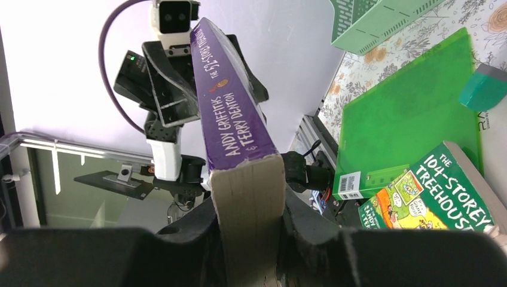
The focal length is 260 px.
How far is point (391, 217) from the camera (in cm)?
40.3
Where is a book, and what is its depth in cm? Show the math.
Pixel: (245, 161)
Endpoints: (207, 156), (275, 147)
Span in the image = √((275 − 207)² + (156 − 147)²) = 69 px
Actual span ≈ 2.3 cm
Depth = focal length × actual span ÷ span in the image = 260 × 2.3 ÷ 69 = 8.7 cm
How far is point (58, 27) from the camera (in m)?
0.69
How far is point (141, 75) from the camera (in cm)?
36.7
